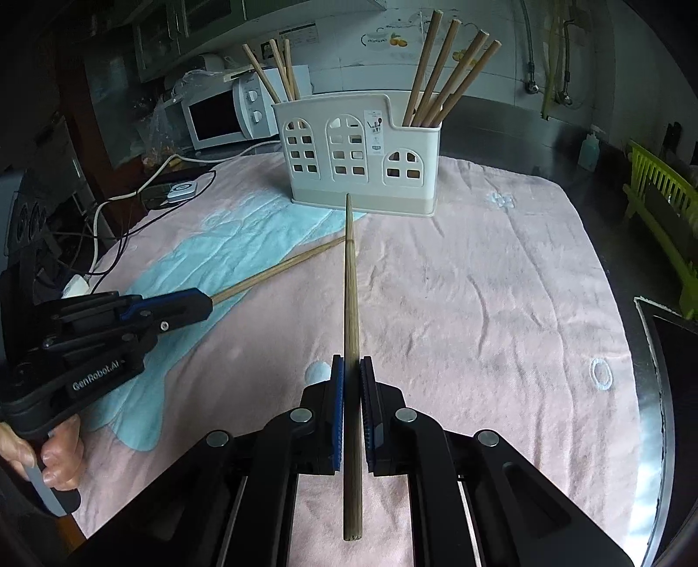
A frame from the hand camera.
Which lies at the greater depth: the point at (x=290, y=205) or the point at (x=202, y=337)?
the point at (x=290, y=205)

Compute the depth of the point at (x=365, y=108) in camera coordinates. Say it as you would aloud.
two hundred twenty-two millimetres

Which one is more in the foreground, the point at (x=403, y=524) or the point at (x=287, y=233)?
the point at (x=403, y=524)

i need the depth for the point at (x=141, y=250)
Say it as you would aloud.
three hundred thirty-two millimetres

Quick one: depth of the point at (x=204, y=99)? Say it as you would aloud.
six hundred seventy-two millimetres

